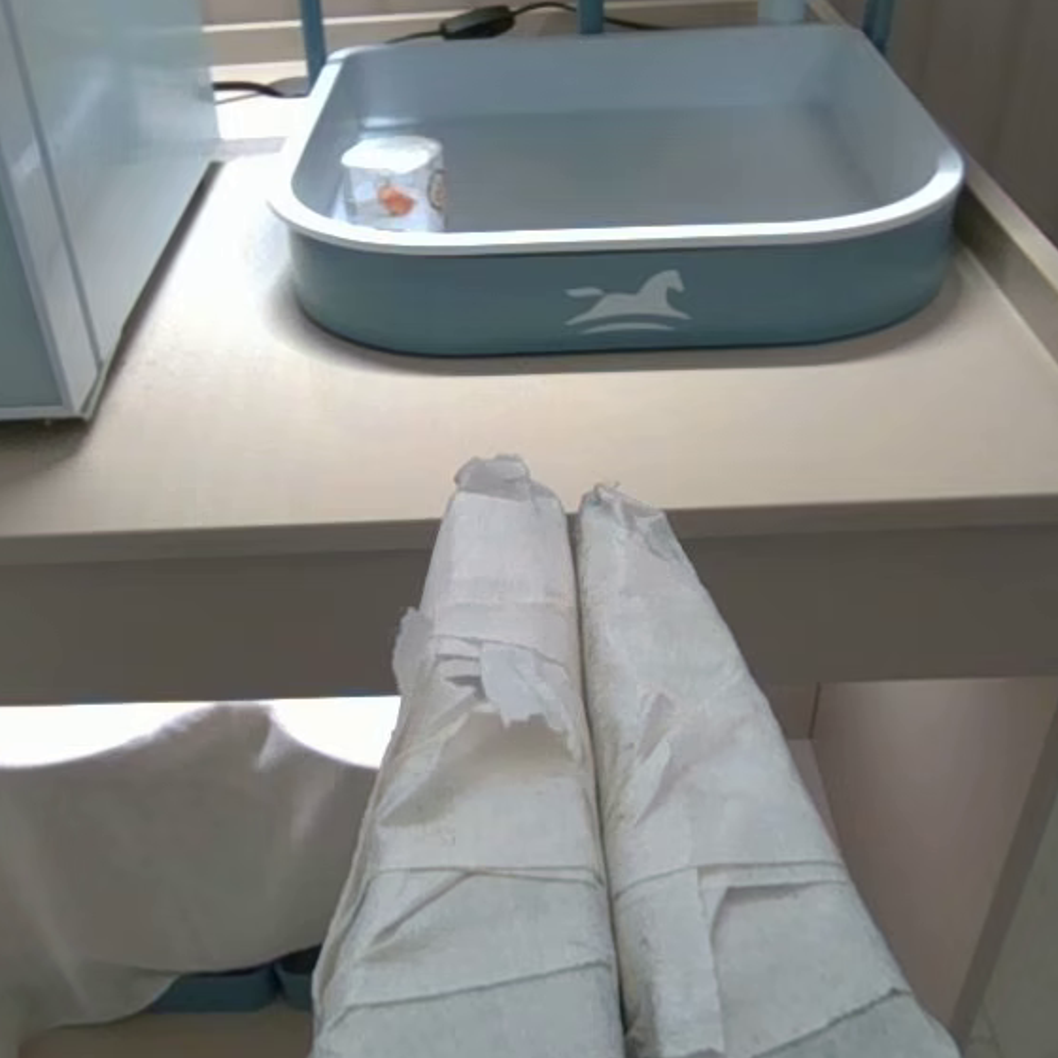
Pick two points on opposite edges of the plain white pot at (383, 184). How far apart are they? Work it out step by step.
Actual span ≈ 5.1 cm
Opposite edges: (342, 184), (443, 184)
Span in pixels = 443 − 342 = 101 px
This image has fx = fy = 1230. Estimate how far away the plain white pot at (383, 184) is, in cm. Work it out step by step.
Depth = focal length × actual span ÷ span in pixels = 1230 × 5.1 ÷ 101 = 62.1 cm
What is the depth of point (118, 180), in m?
0.596
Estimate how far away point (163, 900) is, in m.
0.804
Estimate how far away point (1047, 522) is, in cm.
48.8
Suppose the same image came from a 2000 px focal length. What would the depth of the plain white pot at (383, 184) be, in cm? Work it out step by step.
Depth = focal length × actual span ÷ span in pixels = 2000 × 5.1 ÷ 101 = 101.0 cm
